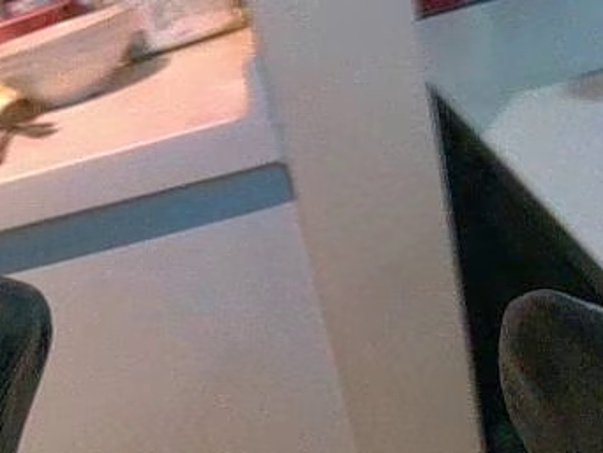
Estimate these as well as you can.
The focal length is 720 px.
**In this image, which is closer: the point at (171, 307) or the point at (416, 97)?**
the point at (416, 97)

**The point at (501, 6) and the point at (237, 148): which is further from the camera?**
the point at (501, 6)

**Note to self: check how much farther the white counter at (2, 208) is from the camera than the point at (582, 353). Round it.**
0.38 metres

**The point at (425, 106) or the point at (475, 7), which one's closer?**
the point at (425, 106)

**how far apart the point at (582, 353) and the white counter at (2, 208)
Round it.**
0.44 metres

**The point at (416, 97) is how far from the point at (237, 148)? Round it.**
0.11 metres

